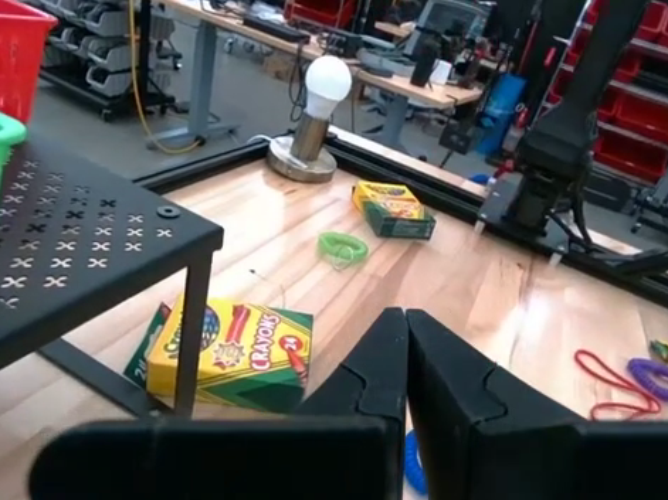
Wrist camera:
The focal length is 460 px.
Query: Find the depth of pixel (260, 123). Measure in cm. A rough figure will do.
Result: 322 centimetres
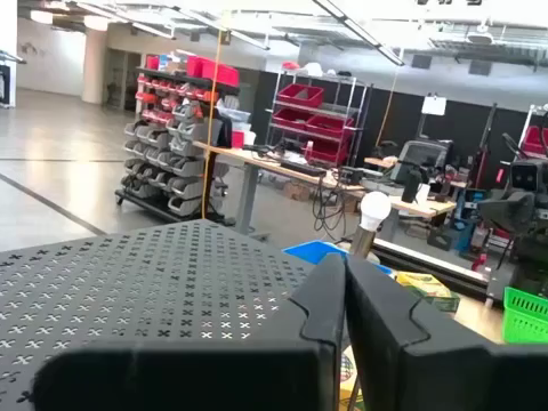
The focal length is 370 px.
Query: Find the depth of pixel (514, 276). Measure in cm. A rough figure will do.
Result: 63 centimetres
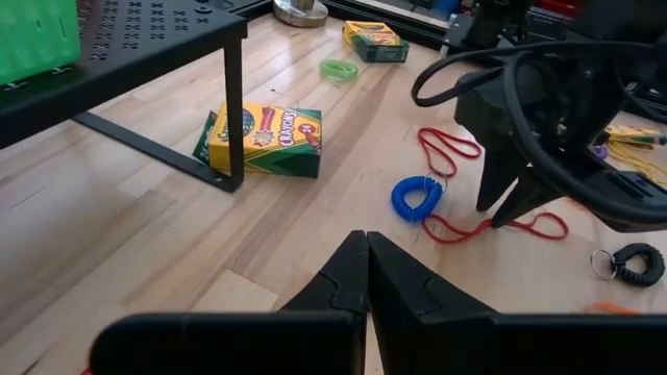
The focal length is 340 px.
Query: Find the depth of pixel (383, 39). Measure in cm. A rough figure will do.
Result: 52 centimetres
